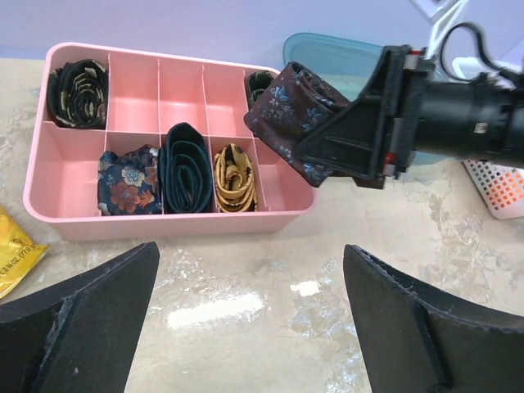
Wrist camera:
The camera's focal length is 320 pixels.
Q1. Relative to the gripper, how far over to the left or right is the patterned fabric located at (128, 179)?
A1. Left 13.9 centimetres.

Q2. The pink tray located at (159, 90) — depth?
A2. 45.4 centimetres.

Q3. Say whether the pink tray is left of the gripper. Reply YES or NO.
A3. YES.

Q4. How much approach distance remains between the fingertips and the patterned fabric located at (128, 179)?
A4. 16.2 centimetres.

